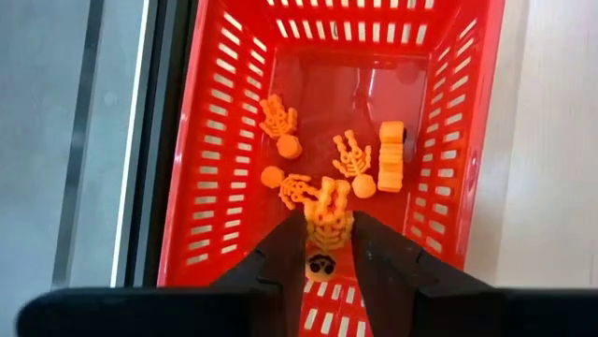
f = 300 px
Estimate the distance between the fingertips and the orange skeleton @ (326, 225). Give it in mm. Roughly is fine. 9mm
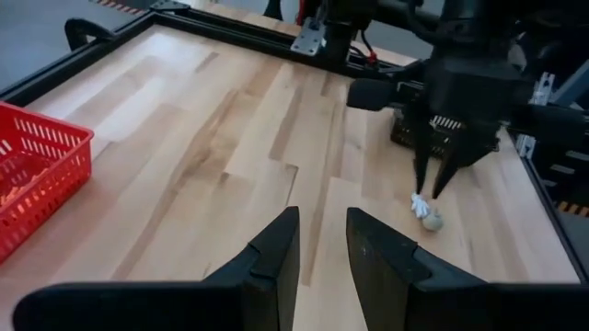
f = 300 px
Estimate the distance between the fingertips and the grey-beige skull @ (432, 221). Give it in mm. Roughly is fine. 293mm
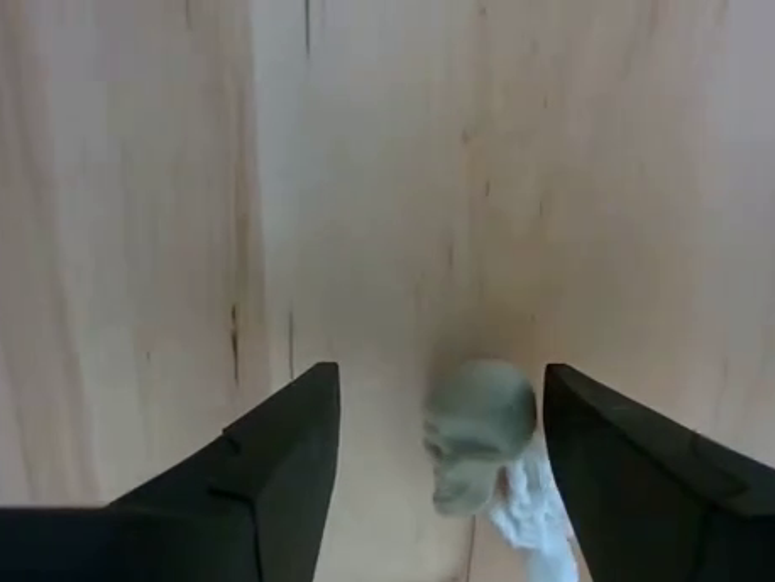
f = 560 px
Estimate the distance between the fingertips and the small pale grey-beige plastic skull @ (476, 444). Give it in mm. Roughly is fine. 10mm
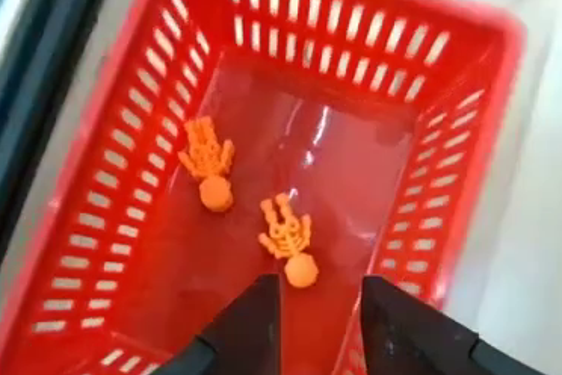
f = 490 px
Estimate the distance between the fingertips and the red basket @ (126, 223). Give it in mm. Roughly is fine. 93mm
